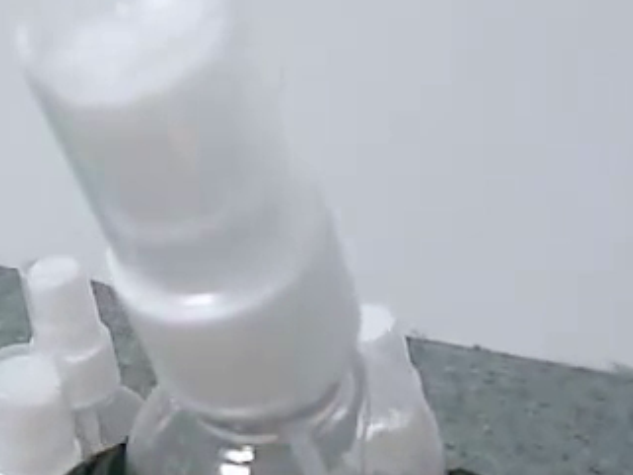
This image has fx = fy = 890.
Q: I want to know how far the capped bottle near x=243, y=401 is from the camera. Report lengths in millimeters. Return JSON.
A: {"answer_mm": 98}
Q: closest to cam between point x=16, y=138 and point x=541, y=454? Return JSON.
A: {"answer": "point x=541, y=454"}
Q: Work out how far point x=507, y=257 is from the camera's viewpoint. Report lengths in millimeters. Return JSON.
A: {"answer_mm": 441}
